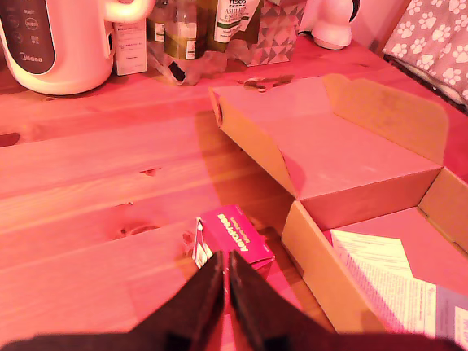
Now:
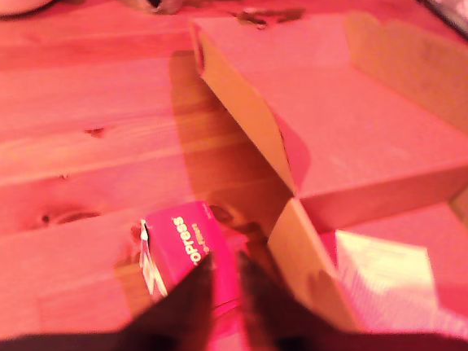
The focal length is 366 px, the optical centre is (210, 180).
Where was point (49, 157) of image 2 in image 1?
[119, 191]
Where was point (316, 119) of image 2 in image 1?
[308, 151]
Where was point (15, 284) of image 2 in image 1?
[109, 273]
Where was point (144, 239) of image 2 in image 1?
[199, 229]
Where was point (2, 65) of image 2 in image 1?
[75, 130]
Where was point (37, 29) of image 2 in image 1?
[95, 103]
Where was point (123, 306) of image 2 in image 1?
hidden
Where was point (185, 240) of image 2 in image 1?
[227, 227]
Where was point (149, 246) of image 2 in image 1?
[203, 234]
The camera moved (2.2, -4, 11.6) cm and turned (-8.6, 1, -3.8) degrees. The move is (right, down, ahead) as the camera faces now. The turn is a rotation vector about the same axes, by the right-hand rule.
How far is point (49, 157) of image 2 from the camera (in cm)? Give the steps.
Match in image 1: (119, 191)
Lens distortion: small
Without the rotation = (119, 191) rotated by (8.6, -1, 3.8) degrees = (113, 129)
Parallax in x = 113 - 49 = 64 px
Pixels from centre = 113 - 210 = -97 px
Depth = (focal length × move right - pixels from centre × move ahead) / parallax = (366 × 2.2 - (-97) × 11.6) / 64 = (805.2 - (-1125.2)) / 64 = 1930.4 / 64 = 30.2 cm
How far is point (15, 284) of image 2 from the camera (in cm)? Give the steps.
Match in image 1: (109, 273)
Lens distortion: small
Without the rotation = (109, 273) rotated by (8.6, -1, 3.8) degrees = (101, 210)
Parallax in x = 101 - 15 = 86 px
Pixels from centre = 101 - 210 = -109 px
Depth = (focal length × move right - pixels from centre × move ahead) / parallax = (366 × 2.2 - (-109) × 11.6) / 86 = (805.2 - (-1264.4)) / 86 = 2069.6 / 86 = 24.1 cm
